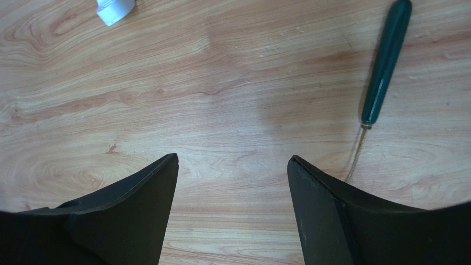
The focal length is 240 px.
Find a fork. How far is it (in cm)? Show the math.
Position in the image: (385, 60)
Endpoints: (368, 88), (385, 93)
Span in pixels = √((385 − 368)² + (93 − 88)²) = 18 px
True span ≈ 1.2 cm
Depth = focal length × true span ÷ span in pixels = 240 × 1.2 ÷ 18 = 16.0 cm
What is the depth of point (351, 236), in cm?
6.8
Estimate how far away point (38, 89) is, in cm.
32.5
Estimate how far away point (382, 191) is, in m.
0.189
